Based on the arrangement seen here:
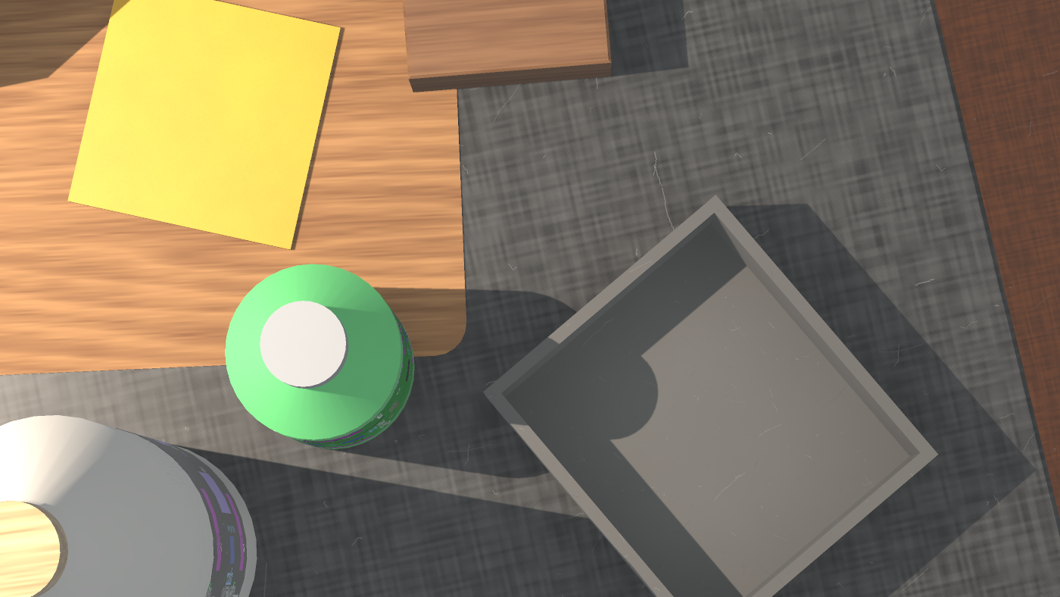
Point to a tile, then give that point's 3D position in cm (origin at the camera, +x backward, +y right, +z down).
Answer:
(205, 117), at (-133.1, -12.7, -7.1)

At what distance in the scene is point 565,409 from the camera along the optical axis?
1.32m

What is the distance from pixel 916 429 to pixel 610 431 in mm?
122

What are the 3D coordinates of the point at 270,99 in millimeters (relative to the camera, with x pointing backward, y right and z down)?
(-1331, -102, -78)

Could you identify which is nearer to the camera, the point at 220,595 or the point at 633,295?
the point at 220,595

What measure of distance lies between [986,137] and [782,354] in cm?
81.5

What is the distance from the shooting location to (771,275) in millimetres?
1282

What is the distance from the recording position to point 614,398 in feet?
4.33

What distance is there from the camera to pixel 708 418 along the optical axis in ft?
4.33

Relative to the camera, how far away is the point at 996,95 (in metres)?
2.11

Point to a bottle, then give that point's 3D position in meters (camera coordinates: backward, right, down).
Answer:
(319, 357), at (-1.181, -0.073, 0.020)

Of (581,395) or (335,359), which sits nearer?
(335,359)

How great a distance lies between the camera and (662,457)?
4.324 feet

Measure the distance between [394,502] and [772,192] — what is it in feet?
0.63

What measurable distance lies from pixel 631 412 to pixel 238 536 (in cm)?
16.7

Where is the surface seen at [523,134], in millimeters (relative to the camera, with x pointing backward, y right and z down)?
(-1332, -3, -64)

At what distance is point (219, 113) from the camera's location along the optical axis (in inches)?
52.39

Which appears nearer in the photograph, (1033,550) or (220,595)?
(220,595)

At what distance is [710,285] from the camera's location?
4.340ft
